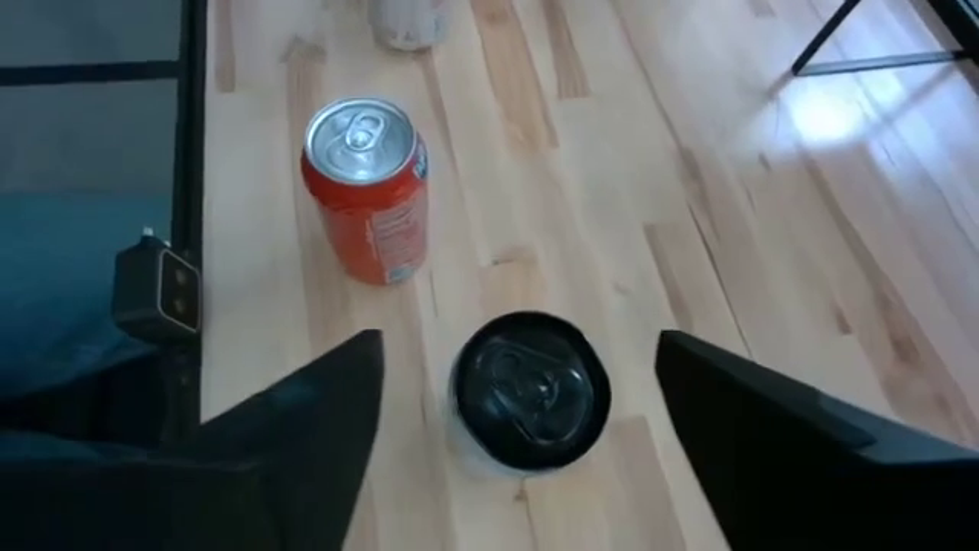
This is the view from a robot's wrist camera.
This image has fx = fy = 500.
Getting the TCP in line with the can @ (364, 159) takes 7.0 centimetres to the left and 2.1 centimetres up.
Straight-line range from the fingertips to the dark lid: 6.3 centimetres.
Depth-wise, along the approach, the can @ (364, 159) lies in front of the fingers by 15.0 centimetres.
